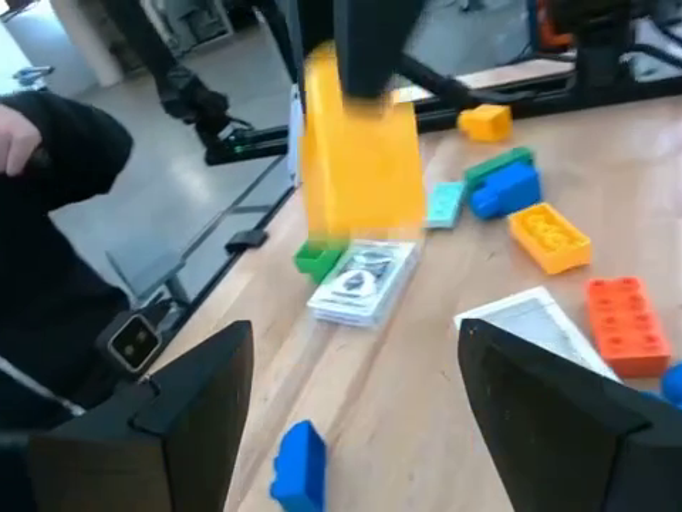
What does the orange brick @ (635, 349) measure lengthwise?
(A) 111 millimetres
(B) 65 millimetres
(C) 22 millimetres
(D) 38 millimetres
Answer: B
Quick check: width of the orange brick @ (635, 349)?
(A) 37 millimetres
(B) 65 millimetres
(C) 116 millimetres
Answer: A
